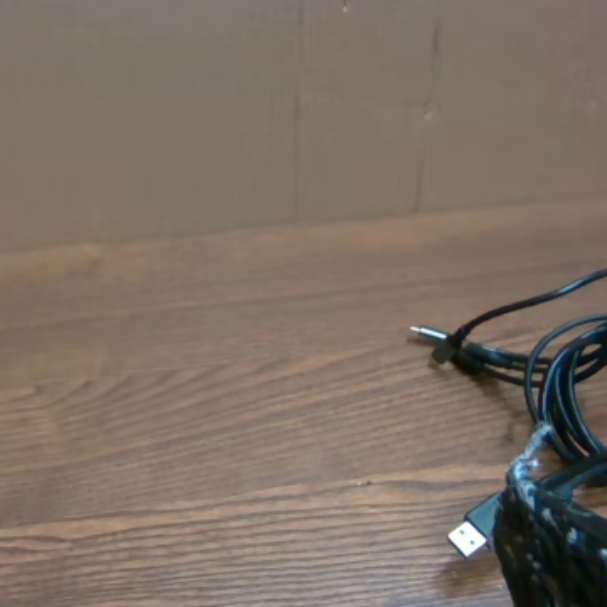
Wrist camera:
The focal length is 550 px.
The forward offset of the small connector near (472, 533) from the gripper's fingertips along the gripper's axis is 0.10 m.
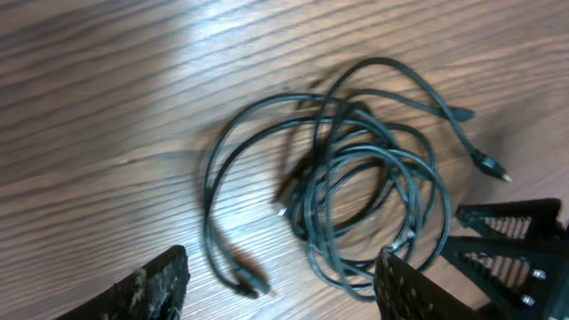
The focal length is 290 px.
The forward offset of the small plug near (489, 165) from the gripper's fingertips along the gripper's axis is 0.15 m.
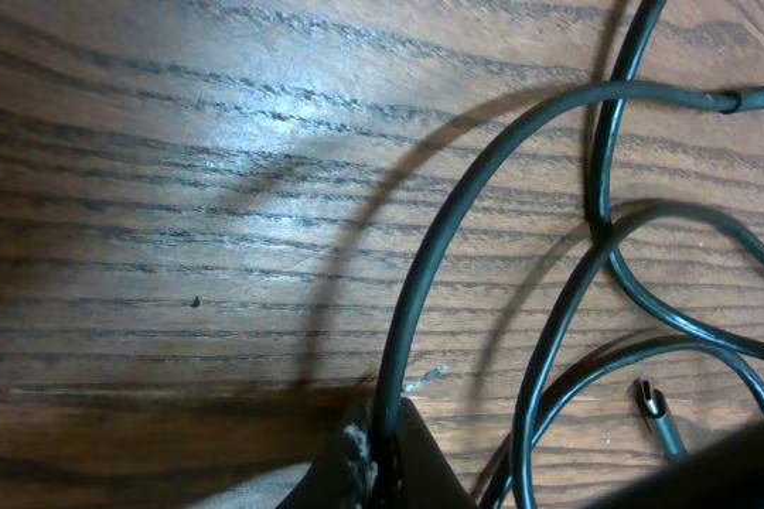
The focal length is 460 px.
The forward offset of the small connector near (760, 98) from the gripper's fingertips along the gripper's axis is 0.08 m.
